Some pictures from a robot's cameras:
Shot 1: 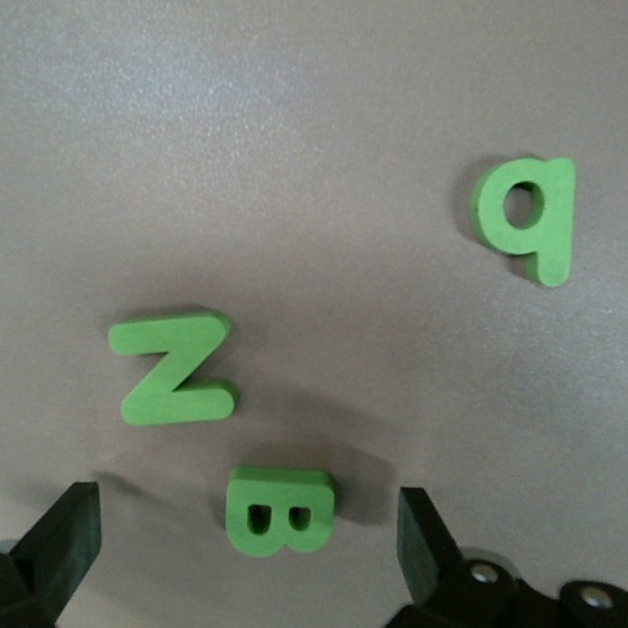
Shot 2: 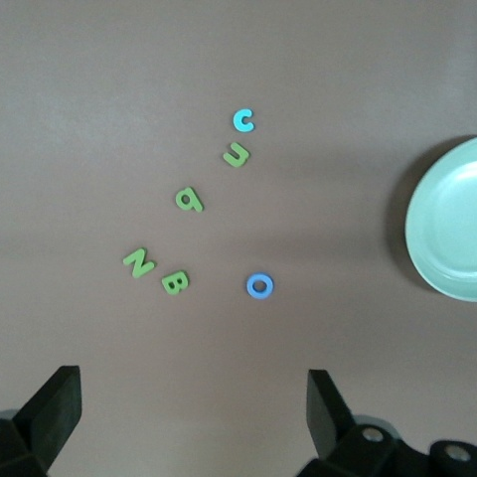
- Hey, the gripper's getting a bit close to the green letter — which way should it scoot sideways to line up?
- Left
